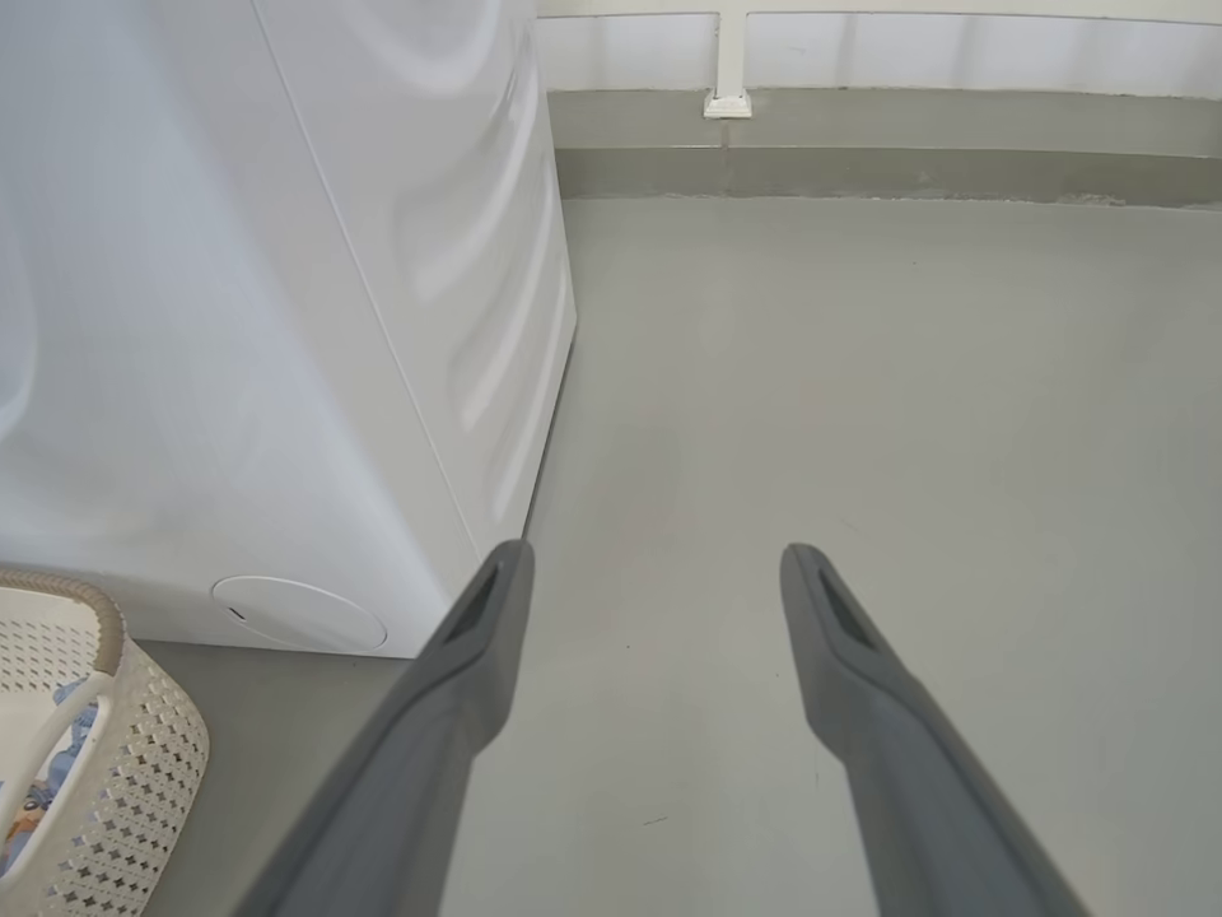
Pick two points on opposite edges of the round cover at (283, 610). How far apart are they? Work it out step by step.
Real size ≈ 10.6 cm
Opposite edges: (213, 587), (382, 644)
Size in pixels = √((382 − 213)² + (644 − 587)²) = 178 px
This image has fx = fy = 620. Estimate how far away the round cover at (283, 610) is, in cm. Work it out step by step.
Distance from the camera = focal length × real size / size in pixels = 620 × 10.6 / 178 = 36.9 cm
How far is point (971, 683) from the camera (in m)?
0.408
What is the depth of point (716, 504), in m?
0.518
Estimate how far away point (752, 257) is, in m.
0.759
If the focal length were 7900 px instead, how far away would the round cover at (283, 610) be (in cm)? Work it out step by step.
Distance from the camera = focal length × real size / size in pixels = 7900 × 10.6 / 178 = 470.4 cm
